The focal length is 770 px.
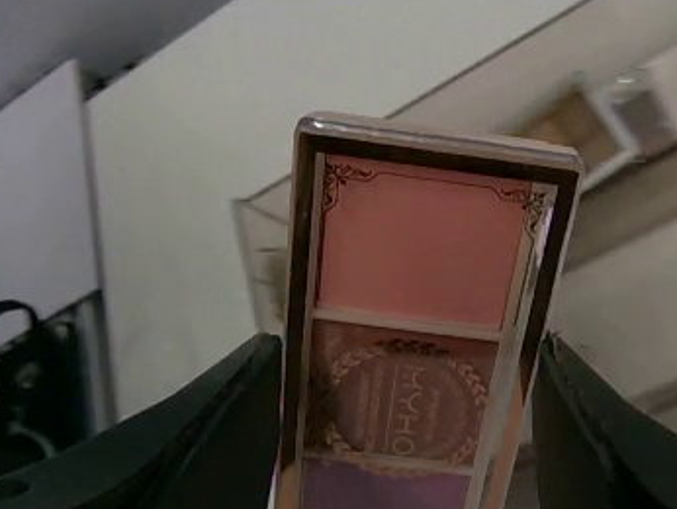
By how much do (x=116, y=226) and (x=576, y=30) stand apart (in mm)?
332

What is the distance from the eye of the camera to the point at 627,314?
1.037 ft

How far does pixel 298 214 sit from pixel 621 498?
0.074m

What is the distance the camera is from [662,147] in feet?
1.049

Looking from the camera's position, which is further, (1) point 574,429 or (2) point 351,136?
(2) point 351,136

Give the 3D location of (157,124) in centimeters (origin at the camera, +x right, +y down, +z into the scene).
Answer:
(-11.8, -8.6, 52.9)

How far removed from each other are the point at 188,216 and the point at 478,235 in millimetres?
376

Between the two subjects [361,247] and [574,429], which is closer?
[574,429]

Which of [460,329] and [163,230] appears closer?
[460,329]

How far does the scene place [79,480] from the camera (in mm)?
81

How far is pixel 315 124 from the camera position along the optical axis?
127 millimetres

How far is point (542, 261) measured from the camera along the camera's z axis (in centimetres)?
13.1

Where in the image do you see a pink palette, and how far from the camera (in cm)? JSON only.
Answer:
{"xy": [413, 257], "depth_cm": 13.4}

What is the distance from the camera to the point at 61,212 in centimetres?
55.7

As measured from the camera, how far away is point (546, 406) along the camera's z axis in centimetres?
13.2

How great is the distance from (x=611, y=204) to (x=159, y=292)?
28.1 centimetres

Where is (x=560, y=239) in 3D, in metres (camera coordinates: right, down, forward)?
(0.038, -0.003, 0.129)

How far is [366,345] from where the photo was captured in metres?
0.142
